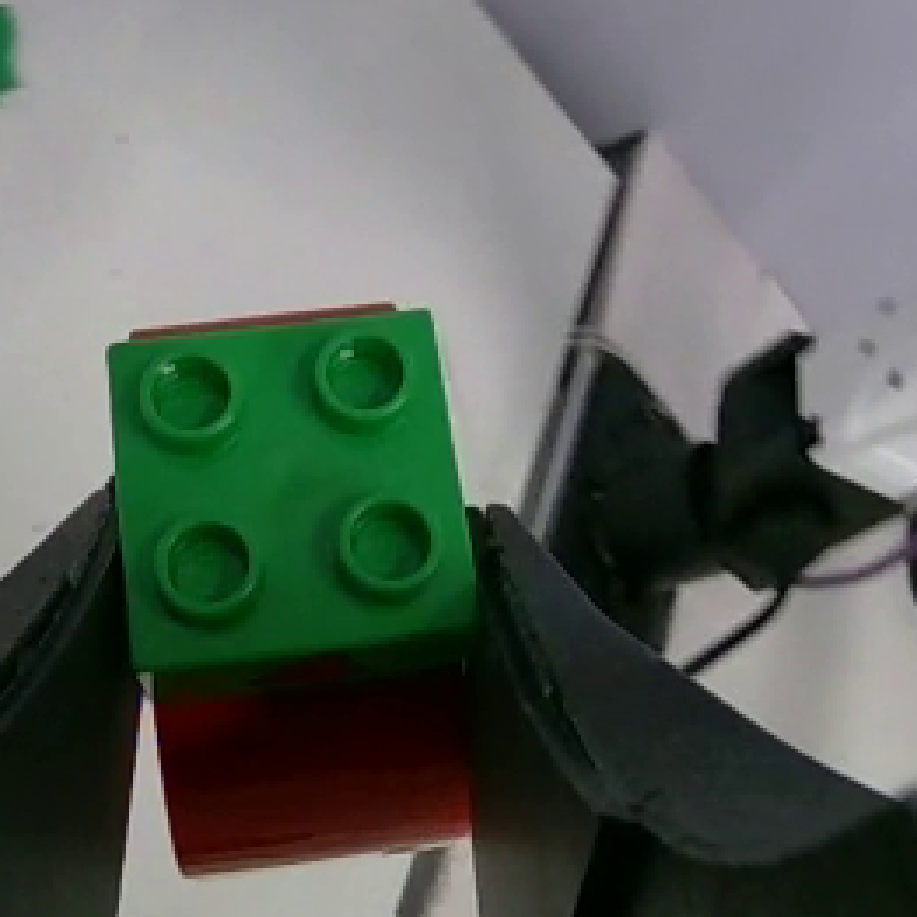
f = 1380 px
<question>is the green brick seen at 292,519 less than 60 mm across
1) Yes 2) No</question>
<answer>1</answer>
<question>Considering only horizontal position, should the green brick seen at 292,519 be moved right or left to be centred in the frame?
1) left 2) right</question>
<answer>2</answer>
